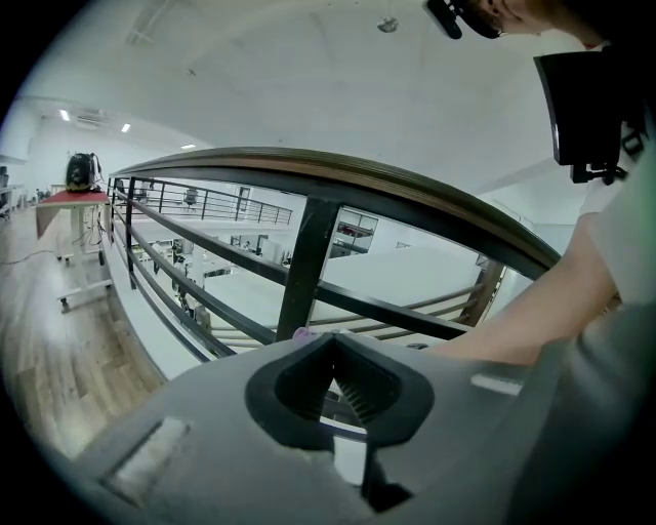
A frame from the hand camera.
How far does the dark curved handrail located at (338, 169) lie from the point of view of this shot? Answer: 0.23 m
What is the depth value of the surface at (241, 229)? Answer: 4.74 m
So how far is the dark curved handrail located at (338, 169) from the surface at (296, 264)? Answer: 0.18 m
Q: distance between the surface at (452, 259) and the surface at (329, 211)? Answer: 1.84 m
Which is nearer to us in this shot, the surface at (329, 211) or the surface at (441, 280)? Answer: The surface at (329, 211)
